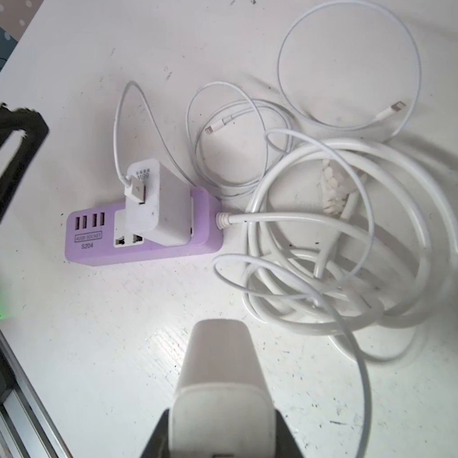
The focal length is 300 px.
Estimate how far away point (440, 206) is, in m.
0.208
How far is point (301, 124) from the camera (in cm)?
26.7
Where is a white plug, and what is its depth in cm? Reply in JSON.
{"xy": [159, 218], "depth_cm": 20.8}
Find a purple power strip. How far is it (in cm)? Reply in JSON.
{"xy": [90, 246], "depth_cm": 29.0}
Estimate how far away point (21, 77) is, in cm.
42.9
